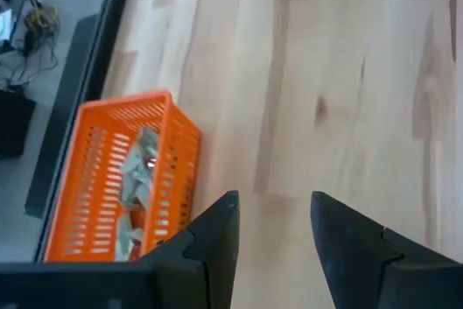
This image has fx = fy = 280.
Does the orange basket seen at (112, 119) appear on the right-hand side relative to the gripper?
Answer:
No
how far forward along the tool axis is the orange basket relative to the finger tips
Tell me briefly.
Answer:
About 16.7 centimetres, forward only.
